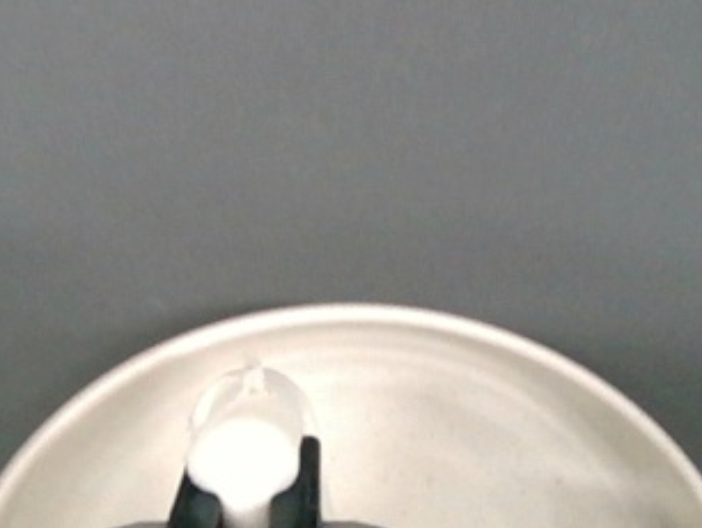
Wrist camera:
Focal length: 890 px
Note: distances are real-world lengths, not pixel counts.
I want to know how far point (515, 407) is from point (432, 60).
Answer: 0.088 m
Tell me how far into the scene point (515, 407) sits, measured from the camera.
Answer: 0.226 m
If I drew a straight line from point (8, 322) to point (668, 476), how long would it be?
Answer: 0.167 m
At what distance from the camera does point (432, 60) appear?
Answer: 0.216 m
